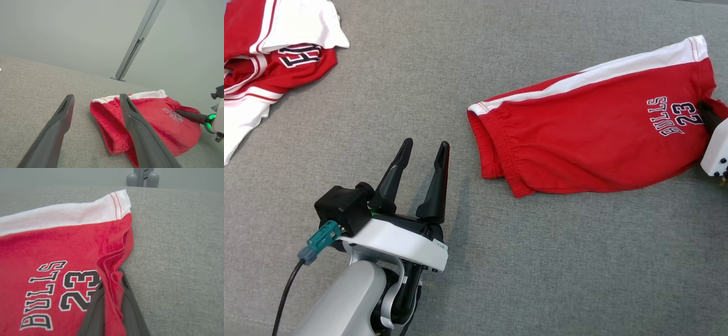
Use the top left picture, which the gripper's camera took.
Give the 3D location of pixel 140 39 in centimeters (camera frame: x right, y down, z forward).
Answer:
(15.9, -24.6, 66.2)

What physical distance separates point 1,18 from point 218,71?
135.9 centimetres

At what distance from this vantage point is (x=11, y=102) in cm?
17.9

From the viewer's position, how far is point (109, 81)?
0.398 m

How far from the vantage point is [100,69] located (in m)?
0.706

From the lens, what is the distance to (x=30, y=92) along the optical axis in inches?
8.48

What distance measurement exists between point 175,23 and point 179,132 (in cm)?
62.2

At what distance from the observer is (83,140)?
176mm

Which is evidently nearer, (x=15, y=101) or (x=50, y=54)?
(x=15, y=101)

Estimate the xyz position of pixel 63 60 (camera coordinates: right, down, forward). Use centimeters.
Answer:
(-26.8, -13.1, 62.3)

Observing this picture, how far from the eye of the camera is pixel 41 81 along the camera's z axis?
0.846 feet

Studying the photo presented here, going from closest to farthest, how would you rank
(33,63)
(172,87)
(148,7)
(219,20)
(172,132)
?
1. (172,132)
2. (33,63)
3. (148,7)
4. (219,20)
5. (172,87)

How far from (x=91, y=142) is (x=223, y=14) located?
0.935 metres

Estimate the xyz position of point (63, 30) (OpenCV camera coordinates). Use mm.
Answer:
(-233, -259, 544)

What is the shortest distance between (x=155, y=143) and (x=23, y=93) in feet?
0.803

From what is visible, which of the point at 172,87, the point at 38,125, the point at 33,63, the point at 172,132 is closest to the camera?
the point at 38,125

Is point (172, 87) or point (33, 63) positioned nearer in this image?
point (33, 63)

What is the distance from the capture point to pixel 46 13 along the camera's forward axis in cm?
49.0

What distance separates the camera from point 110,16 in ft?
1.830

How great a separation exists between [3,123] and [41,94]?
0.085 m

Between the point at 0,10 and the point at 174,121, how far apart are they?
762 mm

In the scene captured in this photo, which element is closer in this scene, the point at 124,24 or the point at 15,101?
the point at 15,101

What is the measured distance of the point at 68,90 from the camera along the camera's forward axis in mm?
265
